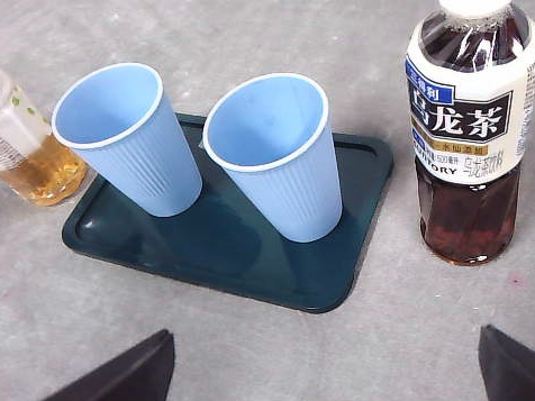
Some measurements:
Would `dist(the dark tea bottle seen at x=472, y=53) < dist(the blue cup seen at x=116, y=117)` evaluate to true, with dist measured from the camera? Answer in JSON. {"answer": "yes"}
Looking from the camera, where would a wedge on the dark tea bottle seen at x=472, y=53 stop it from drifting sideways into the blue cup, right or left? Answer in JSON. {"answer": "left"}
If a cursor moved straight across the picture from right to left, would it pass the dark tea bottle seen at x=472, y=53 before the blue cup? Answer in JSON. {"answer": "yes"}
Suppose scene points in front of the lens get negative z values. Which object's z is the minimum of the two, the blue cup or the dark tea bottle seen at x=472, y=53? Answer in JSON. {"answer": "the blue cup"}
